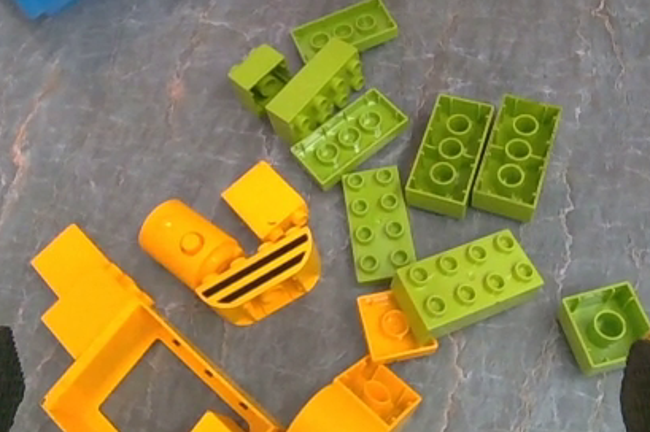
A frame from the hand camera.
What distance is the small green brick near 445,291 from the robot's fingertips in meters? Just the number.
0.208
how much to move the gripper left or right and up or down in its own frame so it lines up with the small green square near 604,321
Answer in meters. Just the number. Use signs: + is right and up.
0.129, -0.132
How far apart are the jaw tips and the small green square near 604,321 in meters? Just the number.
0.237
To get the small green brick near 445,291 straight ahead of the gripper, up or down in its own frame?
down
